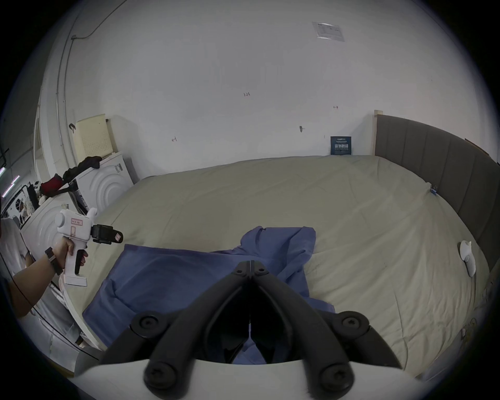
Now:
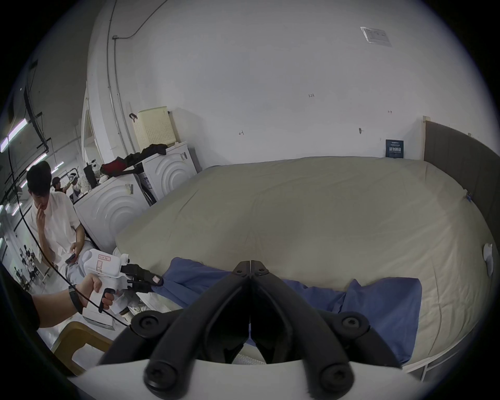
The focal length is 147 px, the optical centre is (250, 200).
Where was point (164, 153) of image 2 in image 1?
[98, 166]
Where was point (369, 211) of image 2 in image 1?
[302, 224]
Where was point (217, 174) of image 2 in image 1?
[148, 186]
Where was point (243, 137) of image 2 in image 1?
[176, 144]
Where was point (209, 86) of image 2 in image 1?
[145, 90]
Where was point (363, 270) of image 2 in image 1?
hidden
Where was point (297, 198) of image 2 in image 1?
[215, 212]
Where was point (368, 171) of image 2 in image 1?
[307, 172]
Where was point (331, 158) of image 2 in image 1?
[268, 160]
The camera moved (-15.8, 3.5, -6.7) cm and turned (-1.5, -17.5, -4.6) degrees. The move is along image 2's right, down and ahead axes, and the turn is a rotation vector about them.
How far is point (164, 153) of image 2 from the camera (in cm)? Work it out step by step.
Match in image 1: (98, 166)
Lens distortion: too large to triangulate
Depth ≈ 113.3 cm
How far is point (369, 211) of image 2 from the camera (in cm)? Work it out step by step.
Match in image 1: (302, 224)
Lens distortion: too large to triangulate
Depth ≈ 39.1 cm
